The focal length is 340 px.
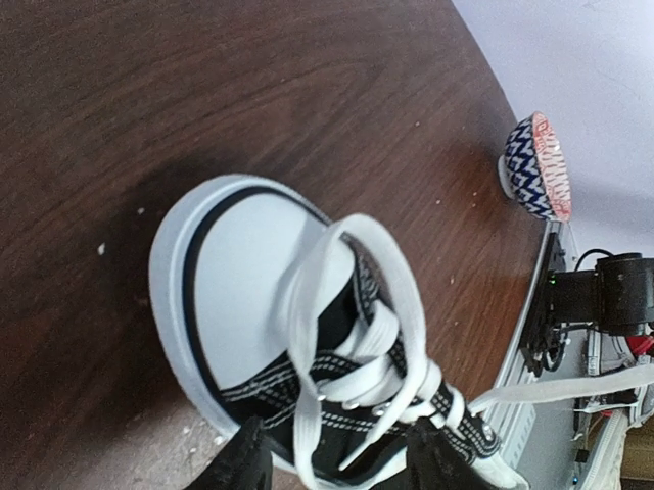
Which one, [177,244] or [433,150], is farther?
[433,150]

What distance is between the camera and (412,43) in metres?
0.253

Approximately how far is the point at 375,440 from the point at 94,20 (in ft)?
0.724

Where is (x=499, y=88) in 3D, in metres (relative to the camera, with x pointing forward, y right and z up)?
(0.371, 0.209, 0.214)

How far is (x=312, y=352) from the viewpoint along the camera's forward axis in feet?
0.344

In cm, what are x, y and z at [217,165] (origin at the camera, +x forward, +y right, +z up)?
(14.1, -5.2, 3.9)

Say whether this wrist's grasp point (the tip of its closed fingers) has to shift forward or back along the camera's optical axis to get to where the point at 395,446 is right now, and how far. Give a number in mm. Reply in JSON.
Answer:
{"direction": "forward", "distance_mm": 39}

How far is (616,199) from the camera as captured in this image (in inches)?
16.76

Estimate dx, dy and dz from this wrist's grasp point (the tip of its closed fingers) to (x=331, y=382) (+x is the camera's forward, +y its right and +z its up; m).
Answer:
(0.023, -0.003, 0.008)

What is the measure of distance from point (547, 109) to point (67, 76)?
528mm

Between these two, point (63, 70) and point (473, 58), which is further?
point (473, 58)

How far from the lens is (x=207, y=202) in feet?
0.326

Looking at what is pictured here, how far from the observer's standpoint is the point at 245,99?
0.152 metres

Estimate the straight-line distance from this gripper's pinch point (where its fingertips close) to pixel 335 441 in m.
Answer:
0.038

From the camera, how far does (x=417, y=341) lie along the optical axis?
0.127 metres

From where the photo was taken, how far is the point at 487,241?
0.940 ft

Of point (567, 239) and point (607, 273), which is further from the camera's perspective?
point (567, 239)

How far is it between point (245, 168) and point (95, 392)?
4.47 inches

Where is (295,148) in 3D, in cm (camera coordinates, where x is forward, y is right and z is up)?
(16.7, -2.0, 5.4)

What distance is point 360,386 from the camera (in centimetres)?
11.8

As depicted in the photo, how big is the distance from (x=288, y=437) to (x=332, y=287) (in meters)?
0.058

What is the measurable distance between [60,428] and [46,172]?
3.75 inches

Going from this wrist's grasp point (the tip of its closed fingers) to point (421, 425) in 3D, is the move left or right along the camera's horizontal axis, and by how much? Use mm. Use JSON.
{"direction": "right", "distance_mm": 22}

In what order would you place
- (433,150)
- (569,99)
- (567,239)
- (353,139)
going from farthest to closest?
(567,239)
(569,99)
(433,150)
(353,139)

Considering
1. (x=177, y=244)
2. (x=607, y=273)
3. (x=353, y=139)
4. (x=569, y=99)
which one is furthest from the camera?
(x=569, y=99)

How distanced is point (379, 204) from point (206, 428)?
0.151 metres

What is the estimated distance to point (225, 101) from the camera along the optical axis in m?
0.145
